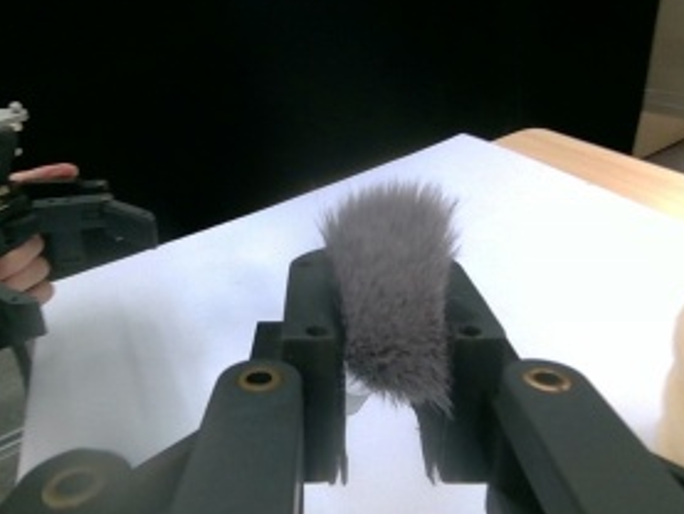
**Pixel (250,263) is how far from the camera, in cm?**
48.8 centimeters from the camera.

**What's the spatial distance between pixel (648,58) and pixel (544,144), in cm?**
roughly 78.9 centimeters

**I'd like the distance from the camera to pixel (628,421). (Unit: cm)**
Maybe 28.2 centimeters.

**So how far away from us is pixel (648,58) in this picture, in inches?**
47.4 inches from the camera.

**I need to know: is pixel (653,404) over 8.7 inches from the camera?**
Yes.

